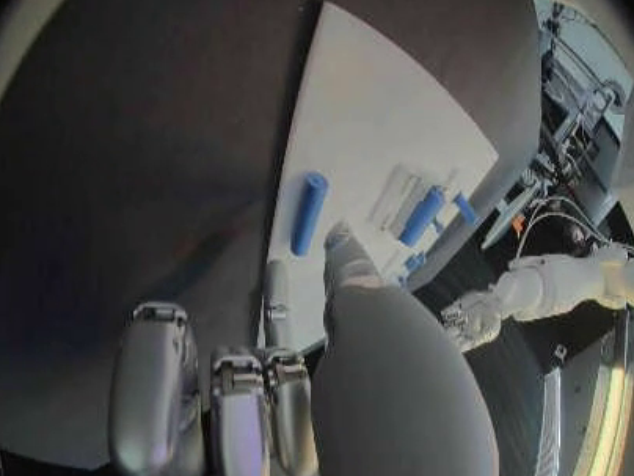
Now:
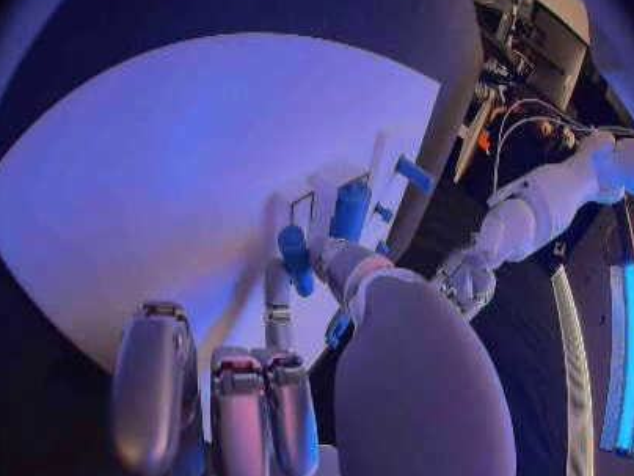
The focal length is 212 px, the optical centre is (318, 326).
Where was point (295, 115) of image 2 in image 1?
[427, 128]
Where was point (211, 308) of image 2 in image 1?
[339, 205]
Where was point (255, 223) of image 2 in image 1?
[384, 172]
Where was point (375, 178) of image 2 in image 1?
[441, 196]
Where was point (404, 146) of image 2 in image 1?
[463, 186]
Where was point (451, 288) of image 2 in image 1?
[463, 318]
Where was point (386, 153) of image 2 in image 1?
[452, 183]
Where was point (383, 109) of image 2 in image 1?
[462, 153]
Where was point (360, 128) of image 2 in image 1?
[447, 157]
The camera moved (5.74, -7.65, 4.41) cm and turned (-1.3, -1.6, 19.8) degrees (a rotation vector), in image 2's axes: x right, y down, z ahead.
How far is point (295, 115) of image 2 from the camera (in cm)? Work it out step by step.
Same point in image 1: (427, 128)
Lens distortion: too large to triangulate
Estimated depth ≈ 8.9 cm
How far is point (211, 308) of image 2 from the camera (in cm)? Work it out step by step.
Same point in image 1: (339, 205)
Lens distortion: too large to triangulate
Estimated depth ≈ 11.7 cm
